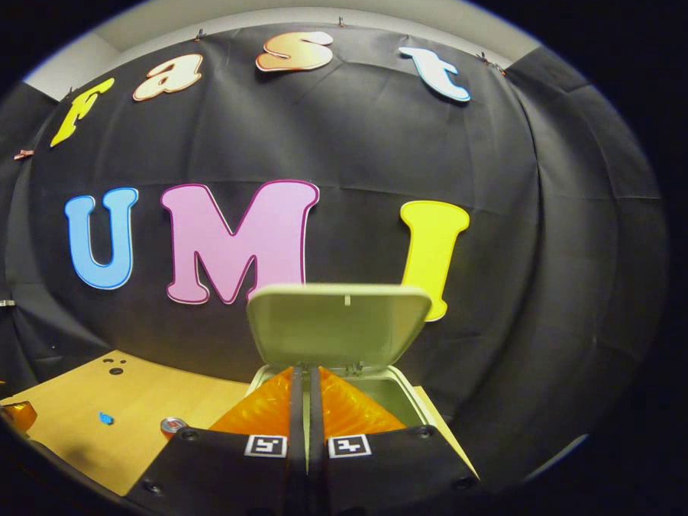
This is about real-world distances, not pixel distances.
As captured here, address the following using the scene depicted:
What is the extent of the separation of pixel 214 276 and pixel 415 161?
20.54 inches

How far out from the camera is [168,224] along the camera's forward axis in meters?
0.444

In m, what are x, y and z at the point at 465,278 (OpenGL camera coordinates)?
(0.292, -0.053, -0.534)

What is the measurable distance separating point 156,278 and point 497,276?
85.2 centimetres

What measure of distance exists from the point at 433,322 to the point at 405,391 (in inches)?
12.37

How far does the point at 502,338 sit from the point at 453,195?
0.489 metres

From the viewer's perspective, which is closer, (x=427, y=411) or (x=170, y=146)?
(x=427, y=411)

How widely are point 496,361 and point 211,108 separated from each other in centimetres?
109.7

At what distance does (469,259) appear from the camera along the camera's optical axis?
1.721 ft

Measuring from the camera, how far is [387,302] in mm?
208

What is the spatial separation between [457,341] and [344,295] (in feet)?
1.748

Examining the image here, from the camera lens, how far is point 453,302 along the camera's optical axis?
1.791ft

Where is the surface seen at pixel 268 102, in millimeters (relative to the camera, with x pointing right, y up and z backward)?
(-150, 399, -427)

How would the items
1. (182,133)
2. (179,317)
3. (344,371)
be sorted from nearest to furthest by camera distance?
(344,371)
(182,133)
(179,317)

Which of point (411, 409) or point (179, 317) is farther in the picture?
point (179, 317)

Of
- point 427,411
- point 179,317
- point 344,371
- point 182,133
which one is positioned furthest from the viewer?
point 179,317

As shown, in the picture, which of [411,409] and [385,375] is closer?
[411,409]

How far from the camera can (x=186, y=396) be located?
482 millimetres

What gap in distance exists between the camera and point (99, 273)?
0.412 meters

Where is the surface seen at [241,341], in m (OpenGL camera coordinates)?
(-0.249, -0.238, -0.541)

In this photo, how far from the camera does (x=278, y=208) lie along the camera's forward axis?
1.522 feet

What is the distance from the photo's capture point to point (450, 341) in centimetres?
57.3

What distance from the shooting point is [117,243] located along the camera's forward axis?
41.3 cm
